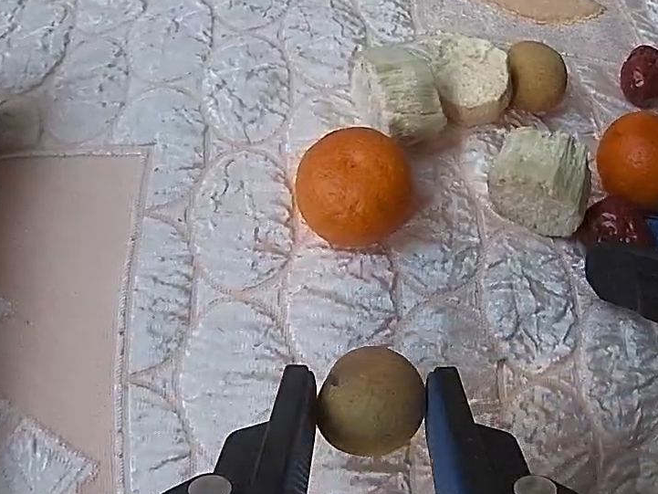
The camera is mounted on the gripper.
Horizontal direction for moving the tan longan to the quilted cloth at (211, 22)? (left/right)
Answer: left
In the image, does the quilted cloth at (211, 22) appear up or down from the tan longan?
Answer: up
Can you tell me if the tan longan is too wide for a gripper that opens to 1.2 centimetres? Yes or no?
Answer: yes
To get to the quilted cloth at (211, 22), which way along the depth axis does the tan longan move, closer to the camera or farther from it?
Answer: farther
